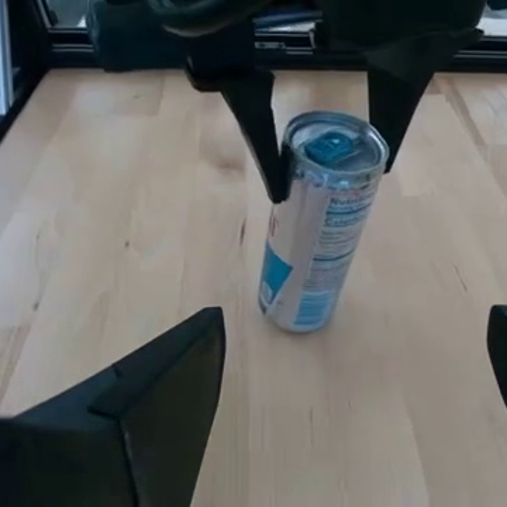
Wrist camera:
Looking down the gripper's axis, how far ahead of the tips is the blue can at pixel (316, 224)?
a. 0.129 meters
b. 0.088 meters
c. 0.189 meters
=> a.
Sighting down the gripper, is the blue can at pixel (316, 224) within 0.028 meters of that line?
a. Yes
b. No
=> a.
